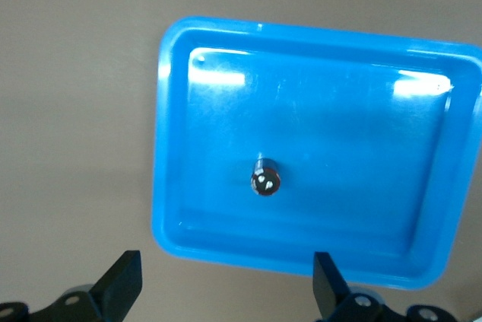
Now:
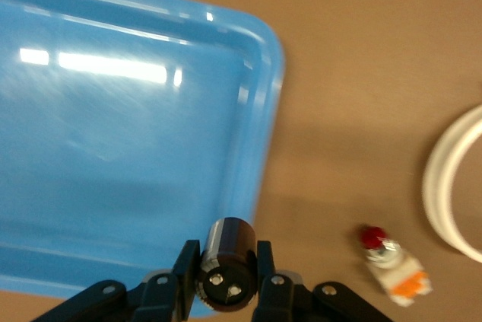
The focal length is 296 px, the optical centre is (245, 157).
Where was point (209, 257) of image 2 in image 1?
moved
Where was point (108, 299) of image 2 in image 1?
on the gripper
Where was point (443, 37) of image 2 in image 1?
out of view
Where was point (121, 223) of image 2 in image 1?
[338, 216]
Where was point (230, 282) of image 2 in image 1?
moved
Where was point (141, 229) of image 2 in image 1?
[354, 220]
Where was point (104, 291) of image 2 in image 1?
on the gripper
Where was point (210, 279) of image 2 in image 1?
moved
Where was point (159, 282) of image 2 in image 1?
on the gripper
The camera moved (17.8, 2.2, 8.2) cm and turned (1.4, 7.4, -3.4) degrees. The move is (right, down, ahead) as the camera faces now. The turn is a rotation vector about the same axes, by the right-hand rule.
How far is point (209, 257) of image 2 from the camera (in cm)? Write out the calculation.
Same point in image 1: it moved, so can't triangulate
Depth by eye ≈ 13.5 cm
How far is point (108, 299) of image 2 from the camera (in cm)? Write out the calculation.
Same point in image 1: it moves with the camera, so can't triangulate
Depth by eye ≈ 10.4 cm
